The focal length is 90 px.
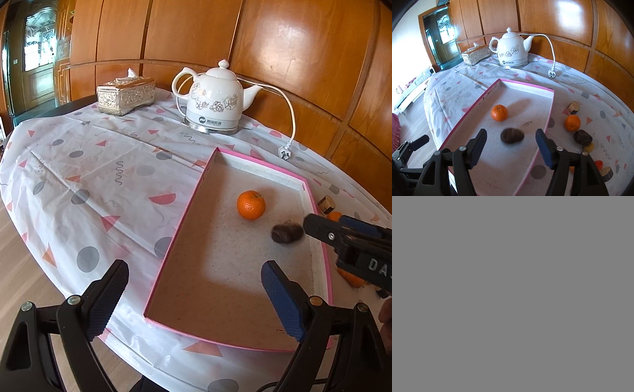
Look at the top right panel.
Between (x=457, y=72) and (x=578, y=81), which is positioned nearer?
(x=578, y=81)

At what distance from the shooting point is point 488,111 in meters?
0.25

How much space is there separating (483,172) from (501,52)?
1.427 ft

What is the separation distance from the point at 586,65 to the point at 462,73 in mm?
646

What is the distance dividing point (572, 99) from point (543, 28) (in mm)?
354

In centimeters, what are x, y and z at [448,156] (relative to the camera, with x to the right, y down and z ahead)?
(-5.8, 4.8, 6.2)

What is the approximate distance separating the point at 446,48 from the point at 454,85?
4.08 meters

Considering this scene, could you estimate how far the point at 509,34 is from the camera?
0.33 metres

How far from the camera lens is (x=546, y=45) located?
36.5cm

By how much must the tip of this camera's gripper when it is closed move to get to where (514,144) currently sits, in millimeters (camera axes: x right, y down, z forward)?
(6, 47, 55)

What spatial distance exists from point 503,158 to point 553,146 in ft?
0.41

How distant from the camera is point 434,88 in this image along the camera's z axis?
0.42 meters

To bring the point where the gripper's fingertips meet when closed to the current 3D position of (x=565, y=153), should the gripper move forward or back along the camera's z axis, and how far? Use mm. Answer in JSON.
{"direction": "back", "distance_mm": 67}

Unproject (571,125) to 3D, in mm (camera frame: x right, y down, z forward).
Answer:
(137, 46, 175)

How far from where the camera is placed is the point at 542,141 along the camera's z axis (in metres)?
0.09

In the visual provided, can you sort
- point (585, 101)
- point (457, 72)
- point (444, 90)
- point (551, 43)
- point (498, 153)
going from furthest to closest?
1. point (457, 72)
2. point (444, 90)
3. point (551, 43)
4. point (585, 101)
5. point (498, 153)

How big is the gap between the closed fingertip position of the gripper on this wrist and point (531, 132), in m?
0.09

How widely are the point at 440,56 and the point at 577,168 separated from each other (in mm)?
4579

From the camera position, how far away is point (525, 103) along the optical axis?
25.6cm

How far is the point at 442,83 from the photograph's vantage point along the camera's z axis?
43.6 centimetres

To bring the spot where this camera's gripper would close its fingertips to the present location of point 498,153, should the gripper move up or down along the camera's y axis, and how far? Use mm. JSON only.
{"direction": "down", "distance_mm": 63}

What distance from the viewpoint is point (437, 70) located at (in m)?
1.64

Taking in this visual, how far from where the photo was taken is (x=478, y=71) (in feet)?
1.46

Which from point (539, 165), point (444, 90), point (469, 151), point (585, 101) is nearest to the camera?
point (469, 151)

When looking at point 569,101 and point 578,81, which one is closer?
point 569,101

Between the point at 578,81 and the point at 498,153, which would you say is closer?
the point at 498,153

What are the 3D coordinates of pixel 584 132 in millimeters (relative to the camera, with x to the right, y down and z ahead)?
(173, 63, 160)
